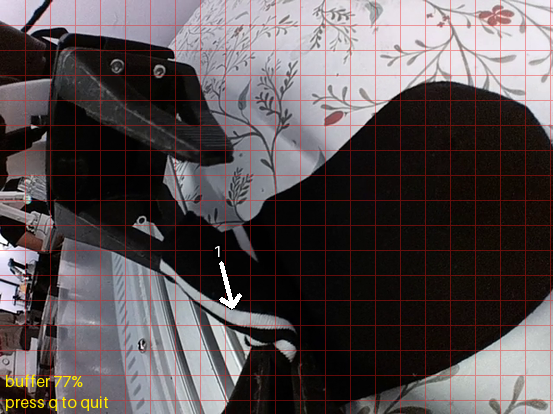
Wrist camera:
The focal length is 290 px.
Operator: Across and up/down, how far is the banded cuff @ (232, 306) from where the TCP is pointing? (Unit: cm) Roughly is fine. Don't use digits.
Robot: Left: two centimetres / up: two centimetres
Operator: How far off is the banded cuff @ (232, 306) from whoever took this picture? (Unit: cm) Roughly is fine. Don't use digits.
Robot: Nine centimetres
